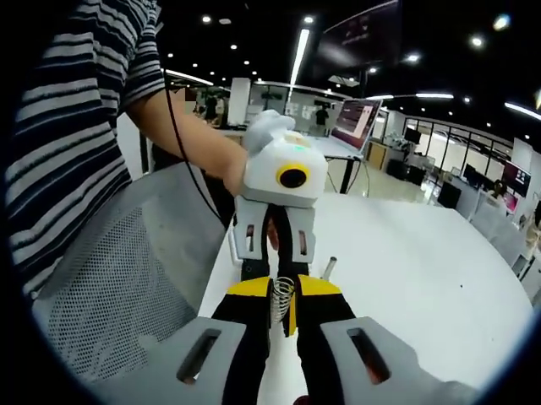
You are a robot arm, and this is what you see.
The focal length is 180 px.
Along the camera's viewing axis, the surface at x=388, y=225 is 48.4 cm out.
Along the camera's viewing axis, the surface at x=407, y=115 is 431.1 cm out.
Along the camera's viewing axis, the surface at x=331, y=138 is 86.1 cm out.
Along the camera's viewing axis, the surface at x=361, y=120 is 62.9 cm out.
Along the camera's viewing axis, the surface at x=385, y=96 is 422.5 cm out.
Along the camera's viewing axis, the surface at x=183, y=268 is 25.5 cm out.
